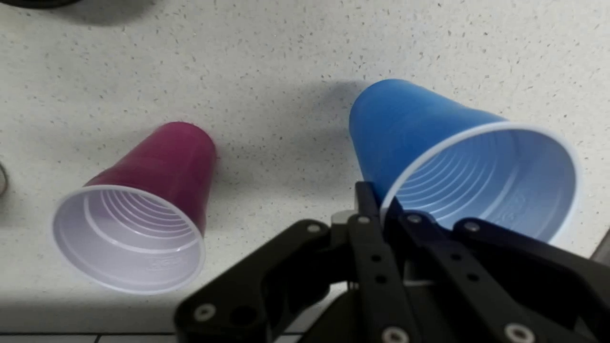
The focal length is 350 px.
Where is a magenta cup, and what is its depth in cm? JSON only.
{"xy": [130, 220], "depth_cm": 26.5}
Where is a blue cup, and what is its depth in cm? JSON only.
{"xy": [464, 163], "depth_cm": 20.9}
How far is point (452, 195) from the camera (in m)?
0.208
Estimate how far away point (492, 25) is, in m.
0.259
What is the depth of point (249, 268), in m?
0.100
